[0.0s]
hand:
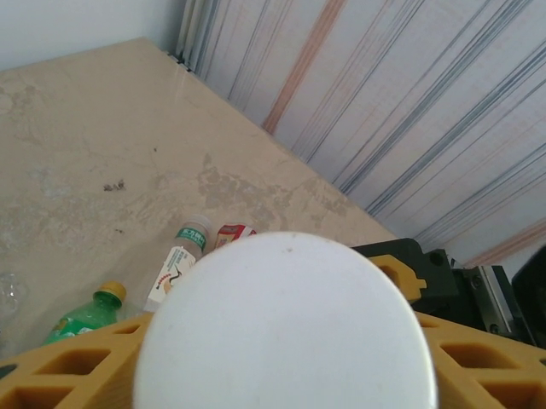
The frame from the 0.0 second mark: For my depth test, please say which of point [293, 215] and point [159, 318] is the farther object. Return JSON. {"value": "point [293, 215]"}
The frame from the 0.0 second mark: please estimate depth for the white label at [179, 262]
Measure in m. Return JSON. {"value_m": 0.382}
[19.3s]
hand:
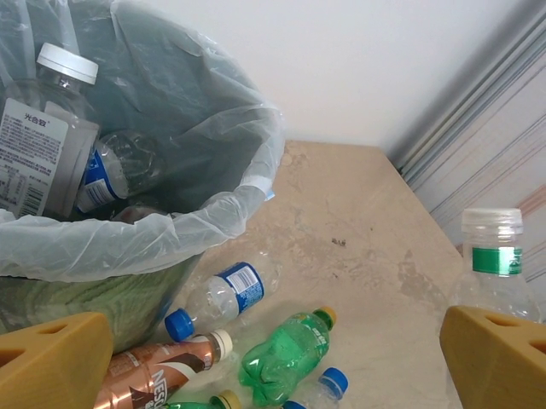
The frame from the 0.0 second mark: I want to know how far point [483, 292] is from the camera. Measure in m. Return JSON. {"value_m": 0.132}
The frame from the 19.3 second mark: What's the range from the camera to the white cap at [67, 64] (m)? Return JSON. {"value_m": 0.249}
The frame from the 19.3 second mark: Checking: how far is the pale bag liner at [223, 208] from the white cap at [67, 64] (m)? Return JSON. {"value_m": 0.184}
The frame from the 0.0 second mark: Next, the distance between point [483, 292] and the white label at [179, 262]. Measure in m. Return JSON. {"value_m": 0.315}
